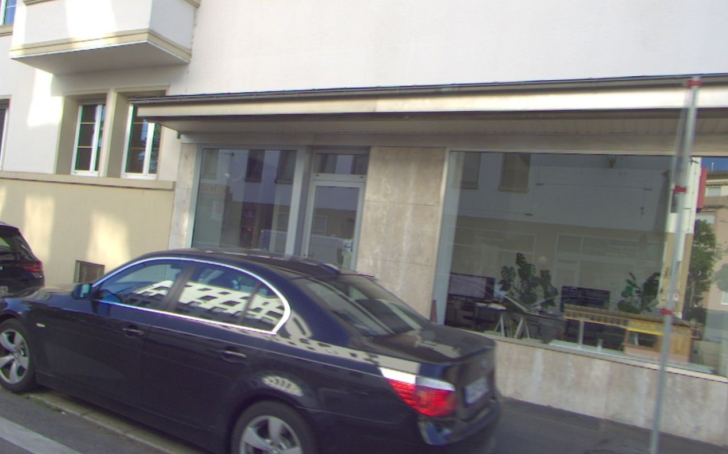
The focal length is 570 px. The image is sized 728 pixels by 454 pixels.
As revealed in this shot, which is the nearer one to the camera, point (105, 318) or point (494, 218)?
point (105, 318)

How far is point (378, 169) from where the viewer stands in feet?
25.0

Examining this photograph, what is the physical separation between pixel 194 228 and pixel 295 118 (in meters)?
2.79

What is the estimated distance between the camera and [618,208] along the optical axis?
1225cm

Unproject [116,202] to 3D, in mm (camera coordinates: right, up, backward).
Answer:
(-4409, 431, -9693)

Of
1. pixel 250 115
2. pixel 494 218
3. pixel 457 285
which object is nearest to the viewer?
pixel 250 115

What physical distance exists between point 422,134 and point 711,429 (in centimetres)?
431

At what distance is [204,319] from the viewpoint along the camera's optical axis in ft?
12.7

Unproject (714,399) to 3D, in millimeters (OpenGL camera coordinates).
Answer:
(3404, -1639, -5940)

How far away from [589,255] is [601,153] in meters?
6.27

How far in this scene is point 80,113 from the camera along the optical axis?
10.9 meters

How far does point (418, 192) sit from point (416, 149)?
539 millimetres

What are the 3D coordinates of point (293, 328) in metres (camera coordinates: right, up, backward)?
(-0.45, -0.61, -3.52)

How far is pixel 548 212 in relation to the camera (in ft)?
41.9

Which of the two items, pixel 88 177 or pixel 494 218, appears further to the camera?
pixel 494 218

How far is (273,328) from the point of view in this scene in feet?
11.9

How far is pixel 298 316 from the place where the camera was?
3.59 meters

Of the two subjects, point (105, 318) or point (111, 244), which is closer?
point (105, 318)

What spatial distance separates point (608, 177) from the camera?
40.6 ft

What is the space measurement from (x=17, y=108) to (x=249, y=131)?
20.5 feet

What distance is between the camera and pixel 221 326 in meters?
3.83

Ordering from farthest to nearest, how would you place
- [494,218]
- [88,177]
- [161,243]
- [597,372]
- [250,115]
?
[494,218] > [88,177] > [161,243] > [250,115] > [597,372]

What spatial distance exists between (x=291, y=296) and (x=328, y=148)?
4.68 metres
